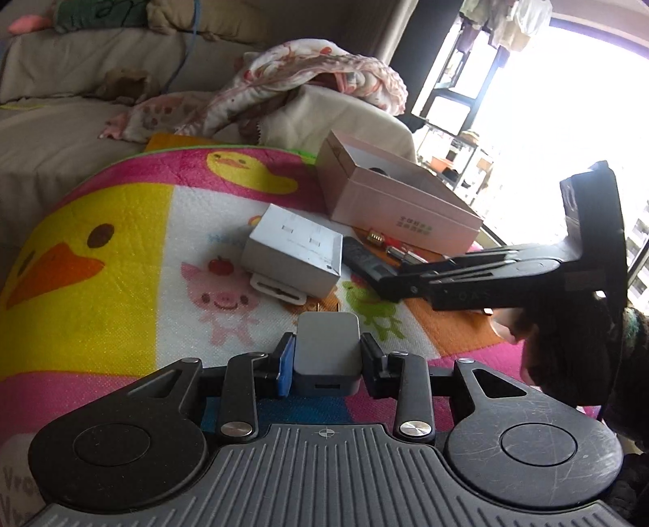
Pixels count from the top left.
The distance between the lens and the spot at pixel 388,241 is 317 millimetres.
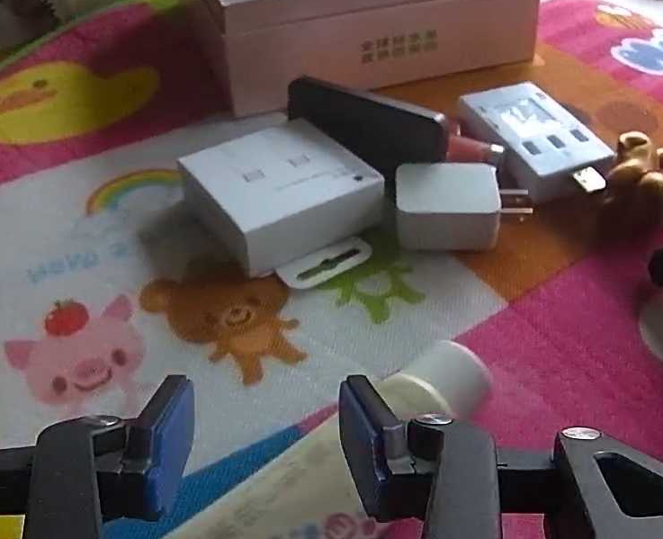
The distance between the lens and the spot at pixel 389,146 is 301 millimetres.
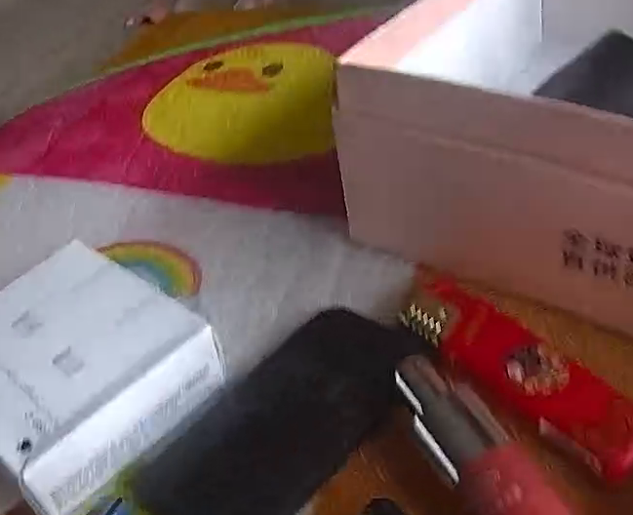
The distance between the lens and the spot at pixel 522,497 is 146 millimetres.
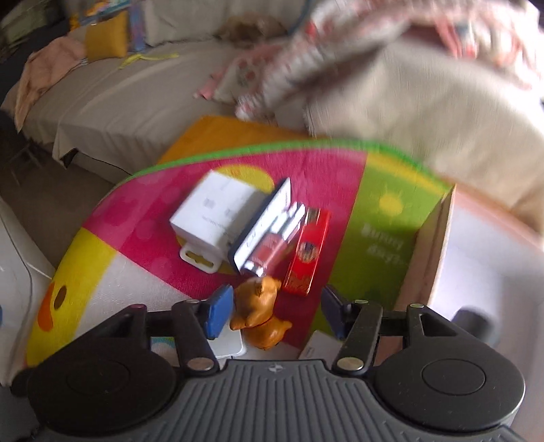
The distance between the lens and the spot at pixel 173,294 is 196 millimetres.
